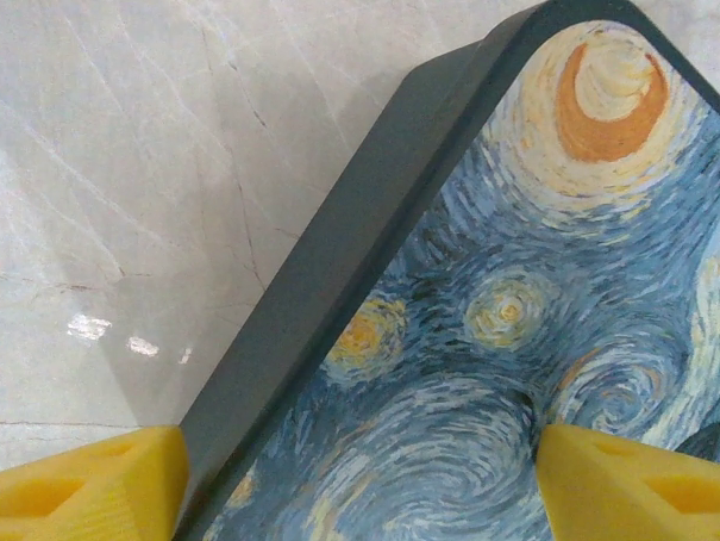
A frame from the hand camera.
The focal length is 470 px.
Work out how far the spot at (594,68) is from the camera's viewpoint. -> That's 7.5 centimeters.
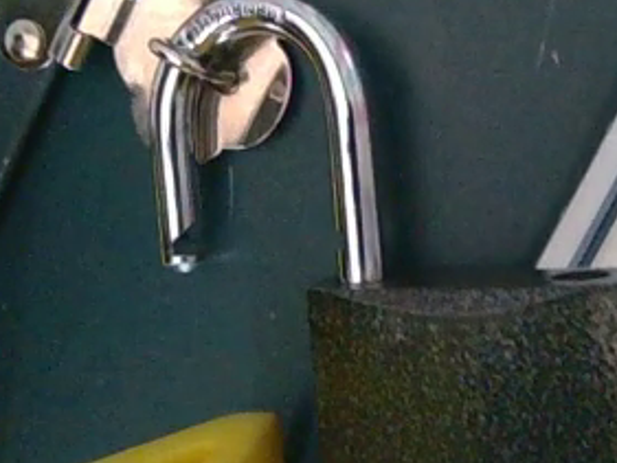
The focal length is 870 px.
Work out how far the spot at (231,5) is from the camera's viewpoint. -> That's 8.9 centimeters.
